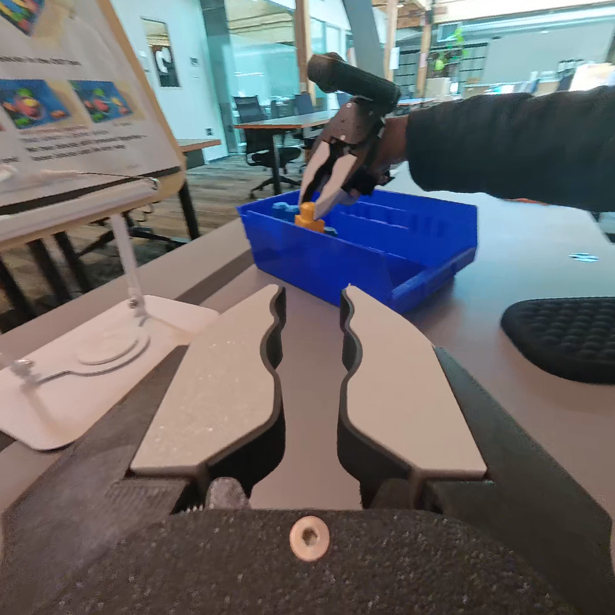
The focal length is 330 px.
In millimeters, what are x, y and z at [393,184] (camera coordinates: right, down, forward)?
(287, -405, 1088)

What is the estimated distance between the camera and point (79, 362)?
1.182 feet

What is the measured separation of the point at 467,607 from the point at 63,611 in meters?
0.05

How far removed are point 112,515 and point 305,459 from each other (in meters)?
0.22

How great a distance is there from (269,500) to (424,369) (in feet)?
0.64

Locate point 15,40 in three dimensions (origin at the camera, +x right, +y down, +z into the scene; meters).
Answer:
(-0.241, -0.219, 0.280)

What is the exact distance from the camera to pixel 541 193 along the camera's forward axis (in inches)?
15.42

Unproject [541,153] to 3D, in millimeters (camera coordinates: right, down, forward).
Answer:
(263, -171, 363)

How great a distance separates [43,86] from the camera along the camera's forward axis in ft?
0.96

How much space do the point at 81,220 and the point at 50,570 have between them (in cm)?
33.2

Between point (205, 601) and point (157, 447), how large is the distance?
31 mm

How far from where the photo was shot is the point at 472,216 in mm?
446

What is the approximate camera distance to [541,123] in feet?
1.17

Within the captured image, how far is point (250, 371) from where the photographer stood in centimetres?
8.5

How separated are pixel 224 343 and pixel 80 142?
0.33 metres

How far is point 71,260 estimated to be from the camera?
1390 mm

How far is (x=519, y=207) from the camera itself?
755 mm

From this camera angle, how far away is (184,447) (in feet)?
0.21
